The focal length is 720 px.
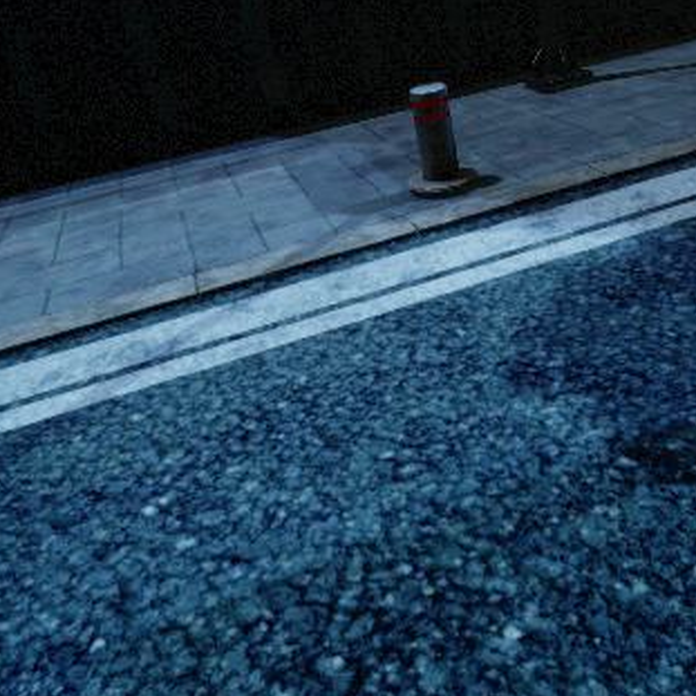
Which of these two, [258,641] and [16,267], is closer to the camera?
[258,641]

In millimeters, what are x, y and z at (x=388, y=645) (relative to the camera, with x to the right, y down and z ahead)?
(107, 761, 1769)

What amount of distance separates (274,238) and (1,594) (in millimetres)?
2733

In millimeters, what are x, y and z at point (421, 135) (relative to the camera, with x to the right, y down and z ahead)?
(493, -1293, 4573)

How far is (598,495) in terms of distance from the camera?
202cm

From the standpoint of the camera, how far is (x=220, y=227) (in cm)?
500

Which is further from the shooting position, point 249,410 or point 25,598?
point 249,410

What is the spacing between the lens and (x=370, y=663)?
5.70 ft

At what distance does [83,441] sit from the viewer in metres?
3.01

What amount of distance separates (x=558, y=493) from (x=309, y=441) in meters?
0.95

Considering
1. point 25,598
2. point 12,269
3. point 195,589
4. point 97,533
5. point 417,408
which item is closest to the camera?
point 195,589

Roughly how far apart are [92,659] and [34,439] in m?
1.32

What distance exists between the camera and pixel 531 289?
10.7 ft

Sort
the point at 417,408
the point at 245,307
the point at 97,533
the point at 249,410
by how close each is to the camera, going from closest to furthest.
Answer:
the point at 97,533 → the point at 417,408 → the point at 249,410 → the point at 245,307

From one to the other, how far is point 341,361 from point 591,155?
2.71m

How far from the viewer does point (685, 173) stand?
4.19 m

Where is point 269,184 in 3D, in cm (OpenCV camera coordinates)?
(-52, -117, 564)

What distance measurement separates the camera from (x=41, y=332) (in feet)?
13.2

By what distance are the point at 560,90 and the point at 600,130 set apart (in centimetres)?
147

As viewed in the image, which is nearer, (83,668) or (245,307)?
(83,668)

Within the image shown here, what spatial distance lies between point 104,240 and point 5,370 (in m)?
1.62

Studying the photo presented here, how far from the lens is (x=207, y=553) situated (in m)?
2.25

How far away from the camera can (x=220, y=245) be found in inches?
185
